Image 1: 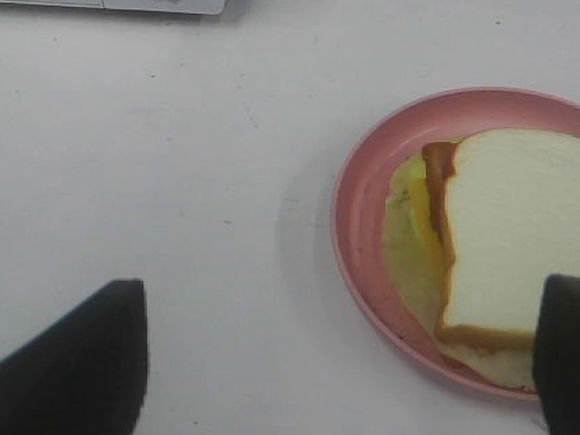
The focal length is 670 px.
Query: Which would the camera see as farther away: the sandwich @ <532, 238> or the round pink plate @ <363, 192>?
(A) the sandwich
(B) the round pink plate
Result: (B)
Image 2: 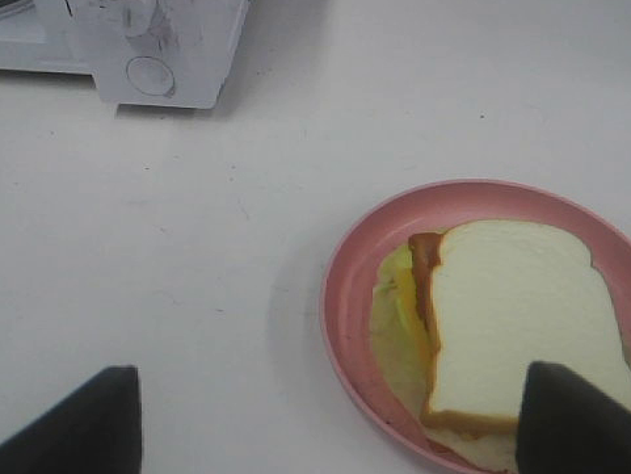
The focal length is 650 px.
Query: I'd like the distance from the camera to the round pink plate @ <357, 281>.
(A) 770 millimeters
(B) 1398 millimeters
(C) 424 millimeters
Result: (C)
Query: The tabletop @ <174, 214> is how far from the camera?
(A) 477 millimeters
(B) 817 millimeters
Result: (A)
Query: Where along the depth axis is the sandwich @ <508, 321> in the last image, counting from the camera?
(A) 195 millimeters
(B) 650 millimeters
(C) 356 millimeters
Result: (C)
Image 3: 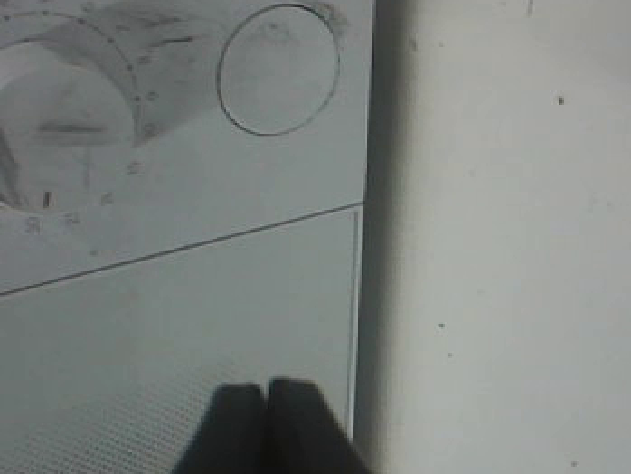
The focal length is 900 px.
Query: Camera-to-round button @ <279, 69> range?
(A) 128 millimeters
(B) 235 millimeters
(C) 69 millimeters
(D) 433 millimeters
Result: (B)
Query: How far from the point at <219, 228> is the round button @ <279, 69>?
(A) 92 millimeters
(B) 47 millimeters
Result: (B)
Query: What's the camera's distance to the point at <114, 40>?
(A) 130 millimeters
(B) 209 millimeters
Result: (B)
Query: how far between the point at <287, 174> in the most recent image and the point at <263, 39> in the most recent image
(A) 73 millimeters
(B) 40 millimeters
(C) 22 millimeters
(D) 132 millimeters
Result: (B)
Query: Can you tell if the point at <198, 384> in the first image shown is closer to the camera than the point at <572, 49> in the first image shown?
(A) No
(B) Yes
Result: (B)
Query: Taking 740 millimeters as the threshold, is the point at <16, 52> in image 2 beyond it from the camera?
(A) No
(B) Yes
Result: (A)
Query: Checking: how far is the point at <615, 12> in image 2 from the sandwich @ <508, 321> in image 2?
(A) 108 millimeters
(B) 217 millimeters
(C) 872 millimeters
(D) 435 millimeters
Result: (D)
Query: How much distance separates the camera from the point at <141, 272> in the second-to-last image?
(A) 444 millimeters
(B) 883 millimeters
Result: (A)
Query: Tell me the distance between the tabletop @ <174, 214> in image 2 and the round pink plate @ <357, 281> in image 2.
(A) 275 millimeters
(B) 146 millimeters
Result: (B)
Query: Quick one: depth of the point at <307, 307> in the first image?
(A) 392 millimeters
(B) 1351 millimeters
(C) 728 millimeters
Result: (A)
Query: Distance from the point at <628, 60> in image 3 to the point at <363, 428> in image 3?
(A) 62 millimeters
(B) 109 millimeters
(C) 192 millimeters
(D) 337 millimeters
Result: (C)
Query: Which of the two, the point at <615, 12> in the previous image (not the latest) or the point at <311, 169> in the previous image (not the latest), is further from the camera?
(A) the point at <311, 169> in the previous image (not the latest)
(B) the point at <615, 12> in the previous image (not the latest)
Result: (B)
